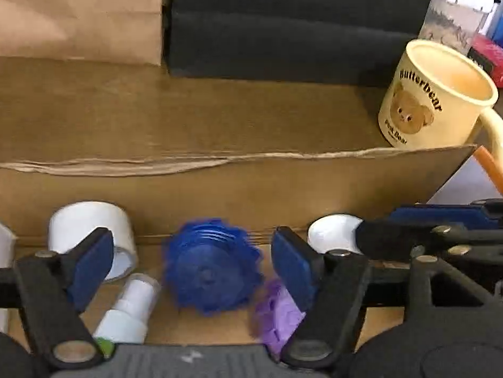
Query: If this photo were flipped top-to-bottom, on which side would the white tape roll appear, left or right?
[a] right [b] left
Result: b
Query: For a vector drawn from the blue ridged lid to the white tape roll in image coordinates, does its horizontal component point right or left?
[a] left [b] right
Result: a
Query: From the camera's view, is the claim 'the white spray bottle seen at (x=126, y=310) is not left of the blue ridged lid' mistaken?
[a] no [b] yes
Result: b
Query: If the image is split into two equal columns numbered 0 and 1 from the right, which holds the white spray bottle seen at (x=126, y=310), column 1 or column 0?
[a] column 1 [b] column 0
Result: a
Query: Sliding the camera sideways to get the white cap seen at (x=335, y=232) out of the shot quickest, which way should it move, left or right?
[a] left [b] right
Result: a
